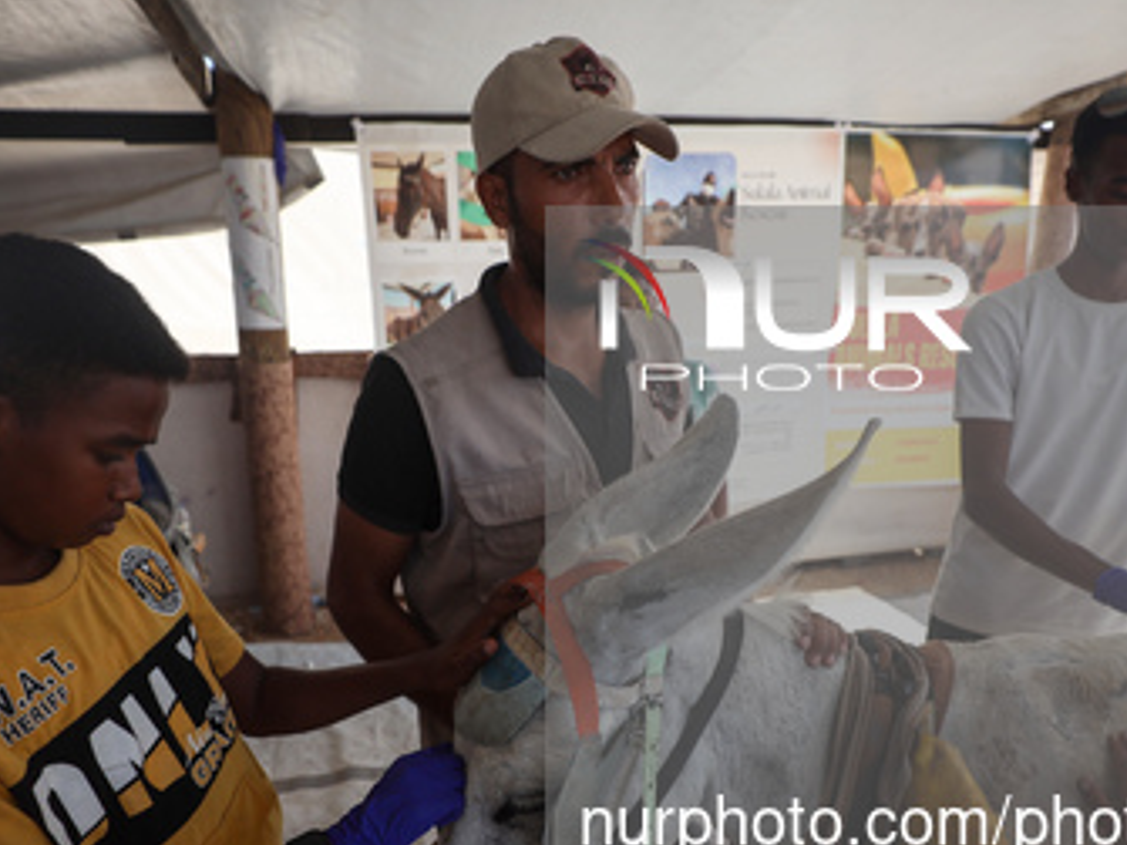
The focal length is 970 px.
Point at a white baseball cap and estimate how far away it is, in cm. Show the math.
Location: (560, 106)
Opposite edges: (472, 102), (667, 126)
Size in pixels = √((667 - 472)² + (126 - 102)²) = 196 px
Real size ≈ 20.4 cm
Depth = focal length × real size / size in pixels = 970 × 20.4 / 196 = 101.0 cm
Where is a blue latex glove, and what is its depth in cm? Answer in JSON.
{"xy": [398, 813], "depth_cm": 82.3}
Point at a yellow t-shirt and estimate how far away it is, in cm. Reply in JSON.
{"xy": [58, 782], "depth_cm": 78.6}
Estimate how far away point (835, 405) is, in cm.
80.2
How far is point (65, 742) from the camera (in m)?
0.80
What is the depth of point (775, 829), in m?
0.85
